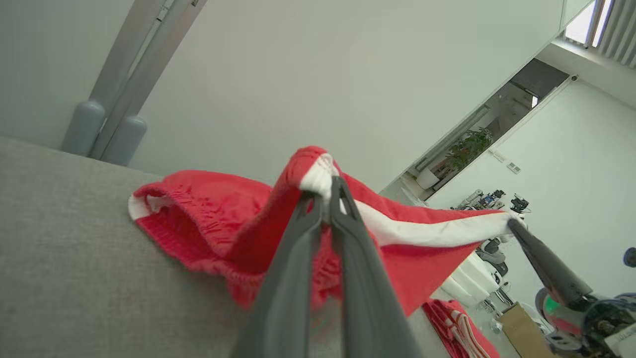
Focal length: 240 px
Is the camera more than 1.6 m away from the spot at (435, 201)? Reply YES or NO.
YES
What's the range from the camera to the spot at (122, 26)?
The depth is 0.34 m.
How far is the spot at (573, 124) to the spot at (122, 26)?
It's about 4.31 m.
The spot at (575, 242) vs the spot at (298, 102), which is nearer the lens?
It's the spot at (298, 102).
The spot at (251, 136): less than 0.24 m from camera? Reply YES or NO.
NO
